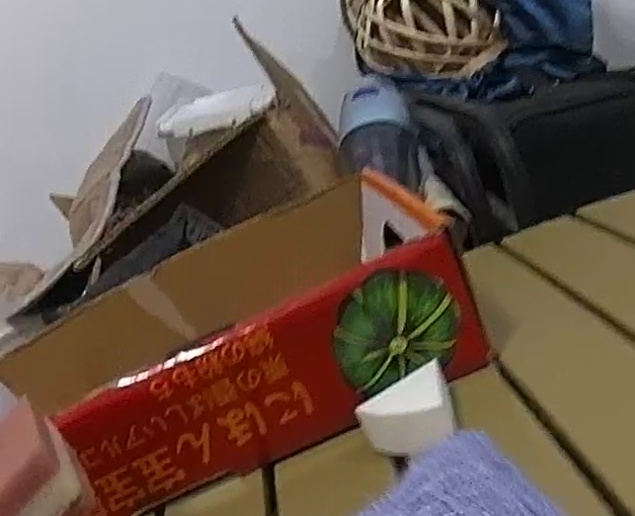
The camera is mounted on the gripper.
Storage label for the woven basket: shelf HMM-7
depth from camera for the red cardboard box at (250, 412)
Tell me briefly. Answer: Roughly 12.7 in from the viewpoint.
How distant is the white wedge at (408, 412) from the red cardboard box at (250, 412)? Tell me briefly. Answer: Around 3.0 in.
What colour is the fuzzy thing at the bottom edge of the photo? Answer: The fuzzy thing is a light purplish blue.
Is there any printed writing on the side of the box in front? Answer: Yes, there is.
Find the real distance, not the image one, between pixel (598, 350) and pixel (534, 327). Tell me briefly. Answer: Around 2.0 in, point to point.
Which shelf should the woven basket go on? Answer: Shelf HMM-7
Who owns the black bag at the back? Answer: The photo can't tell me who owns it.
